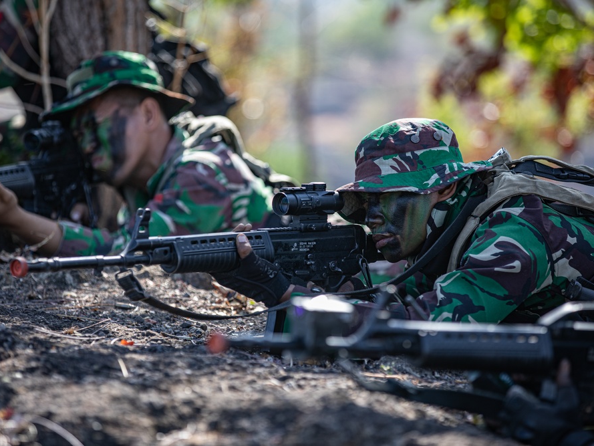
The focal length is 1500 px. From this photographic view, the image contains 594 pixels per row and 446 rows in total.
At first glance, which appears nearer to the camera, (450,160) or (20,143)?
(450,160)

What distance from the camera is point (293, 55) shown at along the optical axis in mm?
55751

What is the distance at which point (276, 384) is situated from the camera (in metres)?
6.01

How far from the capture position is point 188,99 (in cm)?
1267

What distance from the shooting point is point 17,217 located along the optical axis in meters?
11.2

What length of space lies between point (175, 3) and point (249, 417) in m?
14.1

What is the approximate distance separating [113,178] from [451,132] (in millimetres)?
4815

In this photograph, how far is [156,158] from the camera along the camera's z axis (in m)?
12.5

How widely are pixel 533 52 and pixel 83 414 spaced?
16.4m

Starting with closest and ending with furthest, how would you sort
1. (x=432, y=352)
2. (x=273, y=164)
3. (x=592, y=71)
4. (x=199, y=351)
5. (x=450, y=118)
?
(x=432, y=352)
(x=199, y=351)
(x=592, y=71)
(x=450, y=118)
(x=273, y=164)

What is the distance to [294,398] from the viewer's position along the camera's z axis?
5.34m

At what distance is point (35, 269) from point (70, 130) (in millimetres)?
6285

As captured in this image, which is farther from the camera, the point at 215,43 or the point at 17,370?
the point at 215,43

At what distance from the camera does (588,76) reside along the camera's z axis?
2115 cm

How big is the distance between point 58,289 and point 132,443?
5.29m

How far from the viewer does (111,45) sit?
46.8ft

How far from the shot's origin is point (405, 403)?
5730mm

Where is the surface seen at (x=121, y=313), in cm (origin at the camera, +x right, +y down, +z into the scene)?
(-105, 55, 901)

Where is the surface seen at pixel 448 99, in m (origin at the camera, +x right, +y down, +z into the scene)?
(3.71, -3.02, 36.94)

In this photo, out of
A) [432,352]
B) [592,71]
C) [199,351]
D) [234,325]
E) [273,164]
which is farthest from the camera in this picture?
[273,164]

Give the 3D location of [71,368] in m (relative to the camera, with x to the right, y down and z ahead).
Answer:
(-0.90, 0.58, 5.98)

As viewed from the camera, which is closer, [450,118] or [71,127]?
[71,127]

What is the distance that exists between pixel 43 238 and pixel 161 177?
1215 millimetres
